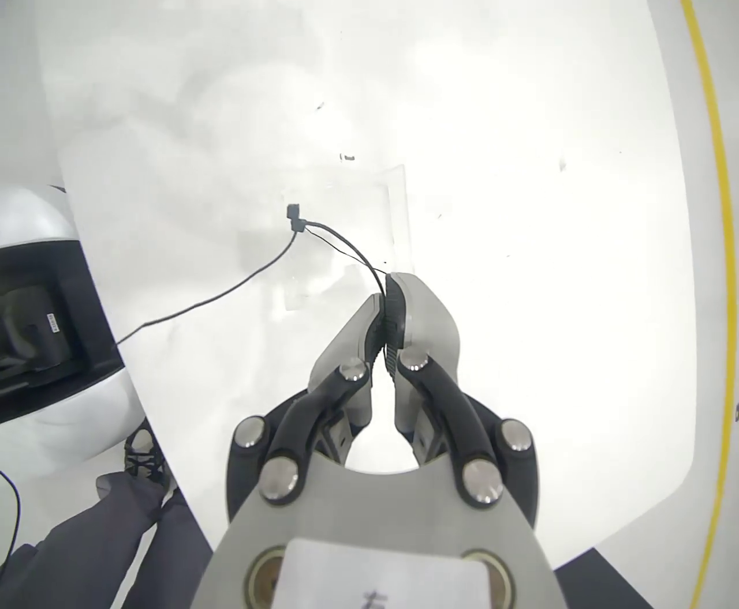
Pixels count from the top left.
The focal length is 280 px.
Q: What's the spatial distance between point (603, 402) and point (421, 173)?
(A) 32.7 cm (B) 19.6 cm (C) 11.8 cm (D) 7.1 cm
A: (A) 32.7 cm
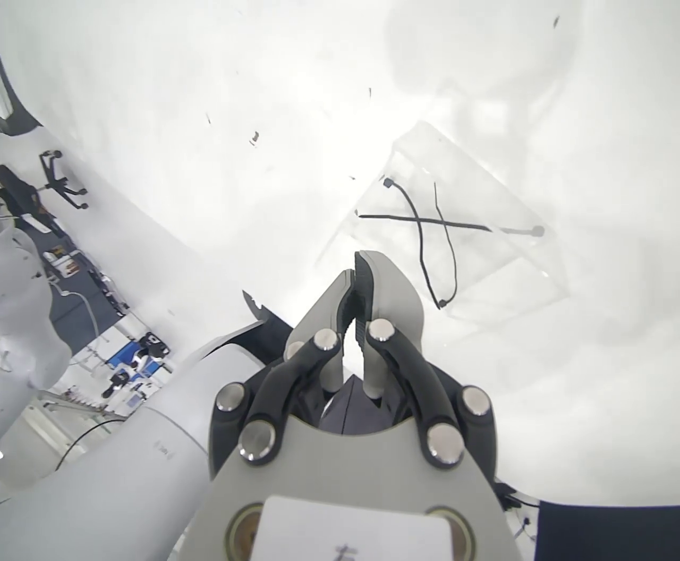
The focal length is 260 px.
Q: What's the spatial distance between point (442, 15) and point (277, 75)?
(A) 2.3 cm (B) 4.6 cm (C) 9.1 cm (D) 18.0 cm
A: (C) 9.1 cm
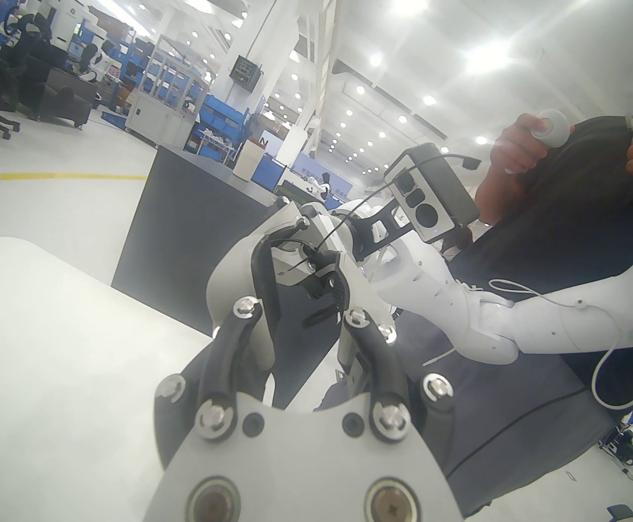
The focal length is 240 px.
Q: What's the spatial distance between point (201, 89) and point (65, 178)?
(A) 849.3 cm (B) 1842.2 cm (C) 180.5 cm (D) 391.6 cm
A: (D) 391.6 cm
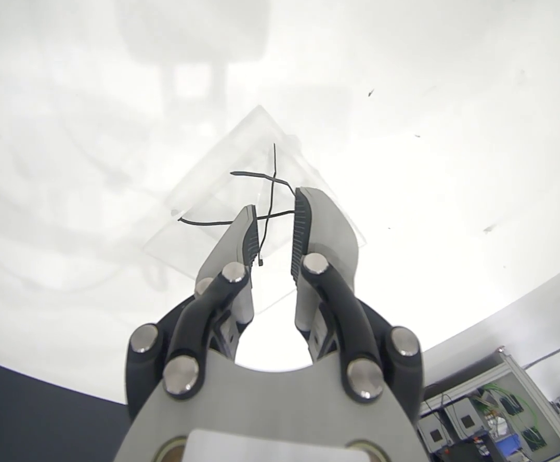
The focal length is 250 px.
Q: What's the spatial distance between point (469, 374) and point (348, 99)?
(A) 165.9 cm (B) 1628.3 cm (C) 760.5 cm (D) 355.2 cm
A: (D) 355.2 cm
